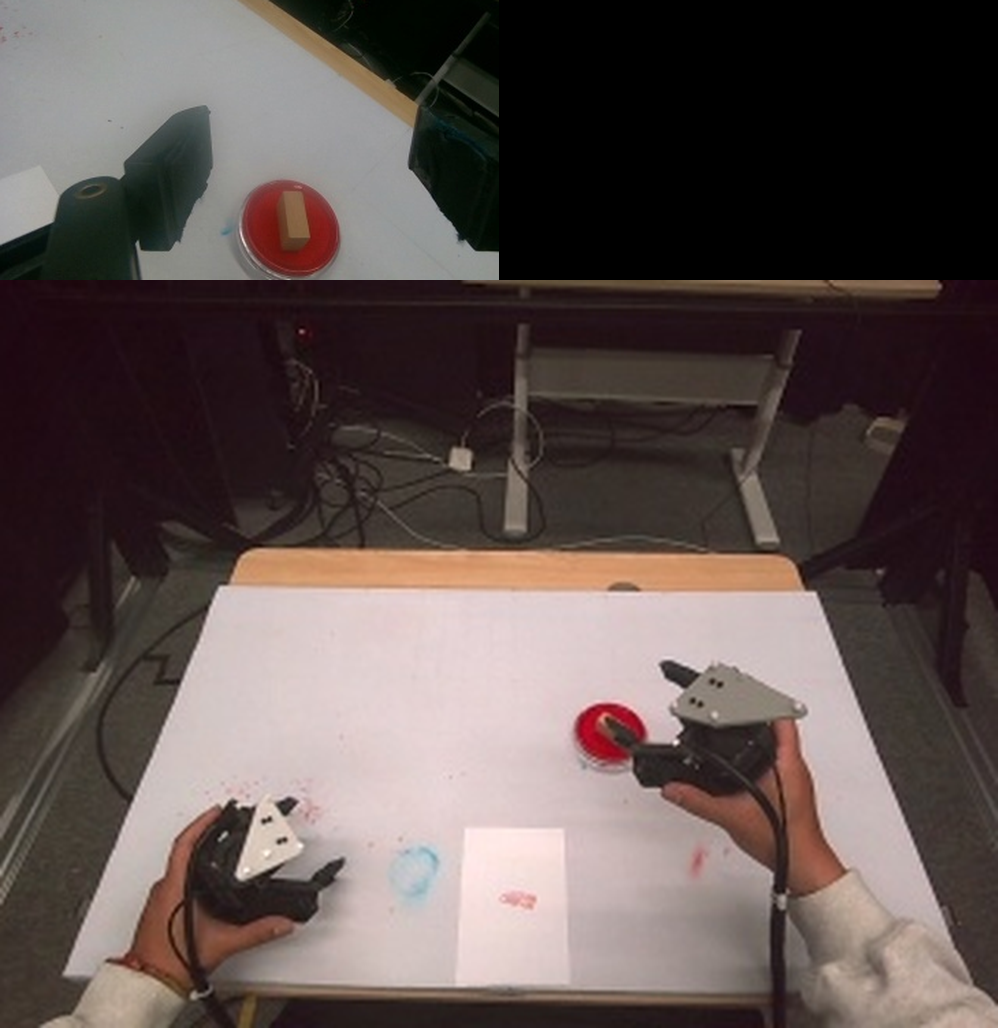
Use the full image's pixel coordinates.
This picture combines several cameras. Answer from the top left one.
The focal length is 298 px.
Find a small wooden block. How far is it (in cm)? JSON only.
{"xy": [293, 220], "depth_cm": 20.3}
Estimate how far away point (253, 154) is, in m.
0.280
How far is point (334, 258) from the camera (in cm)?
21.7
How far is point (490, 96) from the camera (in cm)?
150.1
